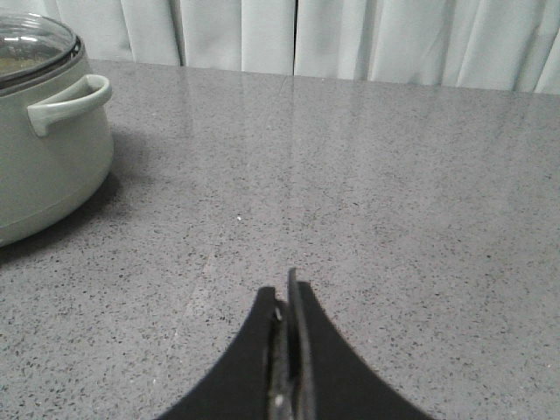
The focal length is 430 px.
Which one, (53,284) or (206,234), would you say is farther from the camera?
(206,234)

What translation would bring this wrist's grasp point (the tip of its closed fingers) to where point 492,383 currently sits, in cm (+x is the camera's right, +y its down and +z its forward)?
(13.4, 8.5, 16.0)

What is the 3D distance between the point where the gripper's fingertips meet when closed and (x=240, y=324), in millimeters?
202

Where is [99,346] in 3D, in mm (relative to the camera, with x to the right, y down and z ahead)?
(-120, 98, 292)

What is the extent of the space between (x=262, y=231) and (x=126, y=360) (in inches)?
6.25

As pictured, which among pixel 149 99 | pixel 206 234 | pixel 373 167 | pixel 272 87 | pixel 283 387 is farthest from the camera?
pixel 272 87

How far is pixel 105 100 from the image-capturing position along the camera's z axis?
33.9cm

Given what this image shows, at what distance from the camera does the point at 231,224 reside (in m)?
0.400

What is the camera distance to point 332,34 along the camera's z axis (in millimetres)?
678

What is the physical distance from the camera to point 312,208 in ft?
1.390

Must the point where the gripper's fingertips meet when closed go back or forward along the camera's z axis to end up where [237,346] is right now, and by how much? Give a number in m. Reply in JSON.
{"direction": "back", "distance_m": 0.033}

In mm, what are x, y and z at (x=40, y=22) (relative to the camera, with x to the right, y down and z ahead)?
(-236, -177, 434)

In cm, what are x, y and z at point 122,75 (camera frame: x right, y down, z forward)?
(-25.2, -20.2, 70.5)

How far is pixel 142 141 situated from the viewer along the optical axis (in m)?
0.527

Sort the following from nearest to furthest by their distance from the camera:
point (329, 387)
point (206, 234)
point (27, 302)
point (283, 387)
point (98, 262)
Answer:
point (329, 387) < point (283, 387) < point (27, 302) < point (98, 262) < point (206, 234)

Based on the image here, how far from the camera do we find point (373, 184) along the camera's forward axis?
1.514 ft

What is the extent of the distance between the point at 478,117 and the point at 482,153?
0.356ft

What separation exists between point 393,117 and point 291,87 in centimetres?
17.2

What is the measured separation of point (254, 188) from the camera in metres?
0.450

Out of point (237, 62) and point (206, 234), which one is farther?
point (237, 62)

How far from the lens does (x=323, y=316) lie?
94 mm

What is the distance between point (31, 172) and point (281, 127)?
1.027 ft

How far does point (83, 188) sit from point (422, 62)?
0.539m

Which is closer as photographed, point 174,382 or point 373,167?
point 174,382

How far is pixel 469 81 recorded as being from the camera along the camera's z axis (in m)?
0.690

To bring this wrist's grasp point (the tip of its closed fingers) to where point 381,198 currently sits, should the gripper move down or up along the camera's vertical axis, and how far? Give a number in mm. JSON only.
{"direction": "up", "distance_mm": 34}

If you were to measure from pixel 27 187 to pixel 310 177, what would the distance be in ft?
0.871
